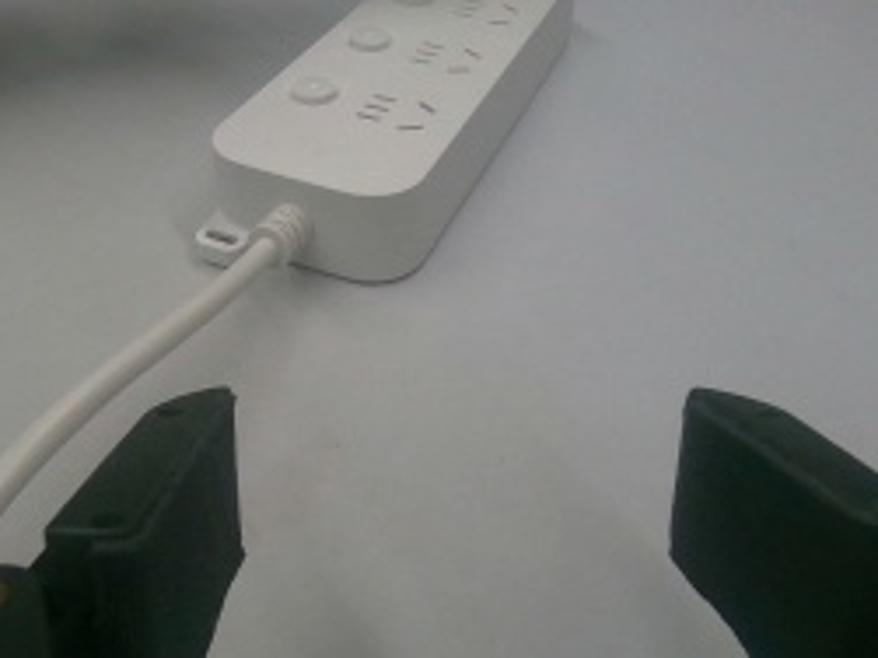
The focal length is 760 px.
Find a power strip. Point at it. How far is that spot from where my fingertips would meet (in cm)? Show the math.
Where the fingertips would meet: at (433, 435), depth ≈ 11.2 cm
Power strip: at (365, 138), depth ≈ 22.4 cm
Forward = object depth - fingertip depth = 22.4 - 11.2 = 11.2 cm
Right of the fingertips ≈ -1.1 cm
Down from the fingertips ≈ -8.1 cm
Distance = √(forward² + right² + down²) = √(11.2² + (-1.1)² + (-8.1)²) = 13.9 cm
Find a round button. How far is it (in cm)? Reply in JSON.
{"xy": [316, 89], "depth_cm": 24.1}
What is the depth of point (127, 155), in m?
0.27
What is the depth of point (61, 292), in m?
0.22
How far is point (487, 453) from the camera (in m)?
0.18
